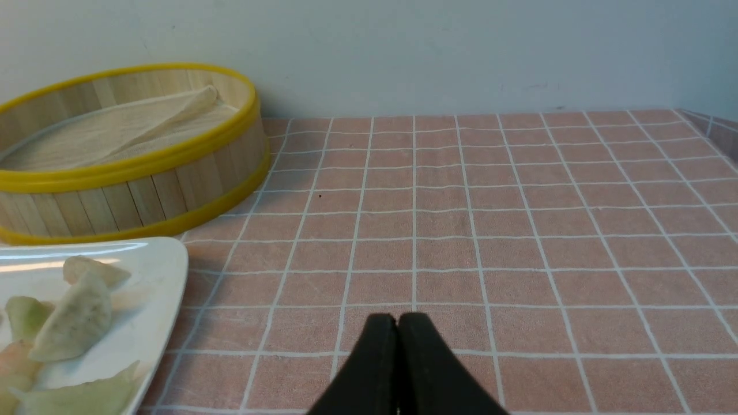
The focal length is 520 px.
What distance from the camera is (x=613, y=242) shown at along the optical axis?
39.7 cm

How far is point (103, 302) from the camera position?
13.42 inches

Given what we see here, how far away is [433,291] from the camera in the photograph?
36.2cm

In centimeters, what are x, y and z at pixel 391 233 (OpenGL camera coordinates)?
(0.9, -1.4, -42.2)

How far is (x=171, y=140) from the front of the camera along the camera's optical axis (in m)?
0.525

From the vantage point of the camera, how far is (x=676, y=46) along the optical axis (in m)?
0.557

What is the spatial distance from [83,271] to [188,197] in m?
0.096

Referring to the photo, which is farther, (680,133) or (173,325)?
(680,133)

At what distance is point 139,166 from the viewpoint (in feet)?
1.313

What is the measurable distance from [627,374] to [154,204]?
0.356 metres

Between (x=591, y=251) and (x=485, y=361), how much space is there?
0.137 metres

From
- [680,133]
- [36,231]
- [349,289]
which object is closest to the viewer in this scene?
[349,289]

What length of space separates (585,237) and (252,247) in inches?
10.26

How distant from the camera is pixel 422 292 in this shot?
36.1cm

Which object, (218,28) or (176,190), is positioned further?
(218,28)

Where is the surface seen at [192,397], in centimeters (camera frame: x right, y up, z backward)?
(-10.8, -10.3, -30.1)

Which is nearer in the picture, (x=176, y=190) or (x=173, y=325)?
(x=173, y=325)

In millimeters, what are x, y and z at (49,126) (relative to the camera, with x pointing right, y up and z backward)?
(-354, 97, -563)

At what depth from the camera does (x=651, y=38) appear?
55.5 centimetres

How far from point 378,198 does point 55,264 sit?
25.9 centimetres

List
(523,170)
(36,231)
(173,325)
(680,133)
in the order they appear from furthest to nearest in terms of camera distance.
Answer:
1. (680,133)
2. (523,170)
3. (36,231)
4. (173,325)

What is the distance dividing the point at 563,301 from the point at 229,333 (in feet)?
0.722

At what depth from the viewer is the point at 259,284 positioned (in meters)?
0.380
